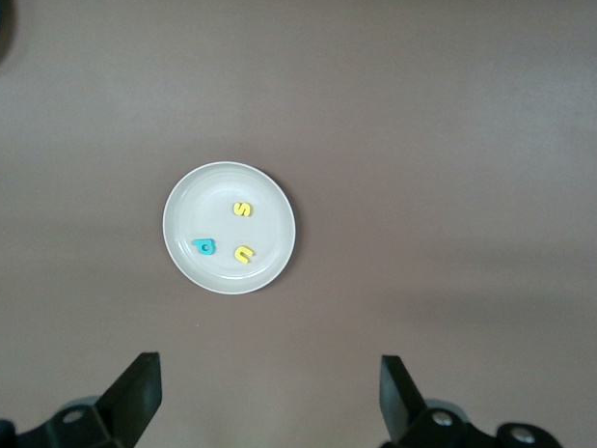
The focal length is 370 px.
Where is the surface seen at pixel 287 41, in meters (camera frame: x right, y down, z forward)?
(-0.015, -0.252, 0.515)

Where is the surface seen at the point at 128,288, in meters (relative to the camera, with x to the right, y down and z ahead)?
(-0.278, 0.105, 0.606)

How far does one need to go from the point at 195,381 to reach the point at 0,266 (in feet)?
1.25

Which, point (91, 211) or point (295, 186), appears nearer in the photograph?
point (295, 186)

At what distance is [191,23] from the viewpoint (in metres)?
0.52

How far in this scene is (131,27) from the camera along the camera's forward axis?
0.53 metres

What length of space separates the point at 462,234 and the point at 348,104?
0.25 m

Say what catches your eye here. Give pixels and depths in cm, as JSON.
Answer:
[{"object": "beige plate", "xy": [274, 203], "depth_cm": 54.7}]

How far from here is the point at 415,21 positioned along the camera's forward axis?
49.6 cm

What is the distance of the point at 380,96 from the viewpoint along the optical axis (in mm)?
517

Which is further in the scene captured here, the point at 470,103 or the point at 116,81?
the point at 116,81

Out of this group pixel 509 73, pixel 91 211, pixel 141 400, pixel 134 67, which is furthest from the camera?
pixel 91 211

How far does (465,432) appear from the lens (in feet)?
0.33

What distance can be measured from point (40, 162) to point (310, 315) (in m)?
0.48

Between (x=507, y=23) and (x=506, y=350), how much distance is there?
0.46 meters

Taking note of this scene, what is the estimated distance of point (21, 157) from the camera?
1.912ft

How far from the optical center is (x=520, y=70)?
49.5cm

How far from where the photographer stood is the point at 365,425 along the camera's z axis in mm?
611
